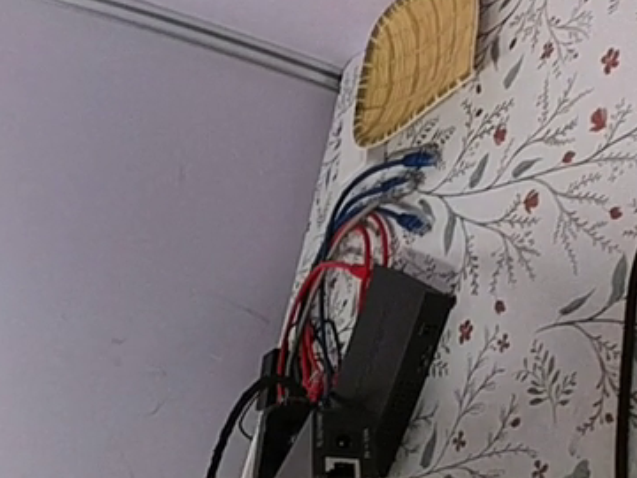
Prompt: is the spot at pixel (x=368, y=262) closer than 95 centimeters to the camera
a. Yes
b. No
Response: a

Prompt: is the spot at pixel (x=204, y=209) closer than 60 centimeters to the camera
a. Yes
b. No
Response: b

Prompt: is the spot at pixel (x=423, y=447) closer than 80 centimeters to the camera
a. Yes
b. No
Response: a

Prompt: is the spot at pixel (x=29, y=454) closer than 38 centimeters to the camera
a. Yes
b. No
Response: b

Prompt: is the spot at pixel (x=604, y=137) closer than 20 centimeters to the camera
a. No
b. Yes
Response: a

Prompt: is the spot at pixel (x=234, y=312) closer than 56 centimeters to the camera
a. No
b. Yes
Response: a

